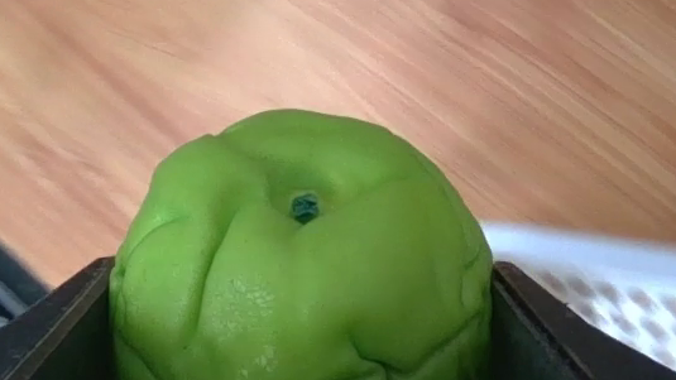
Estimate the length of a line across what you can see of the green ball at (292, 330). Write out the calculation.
Actual span: about 5.7 cm
Endpoints: (113, 330), (489, 330)
Span in pixels = 489 - 113 = 376 px
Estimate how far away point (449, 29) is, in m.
0.342
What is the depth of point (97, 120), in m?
0.425
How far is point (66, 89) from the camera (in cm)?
43.1
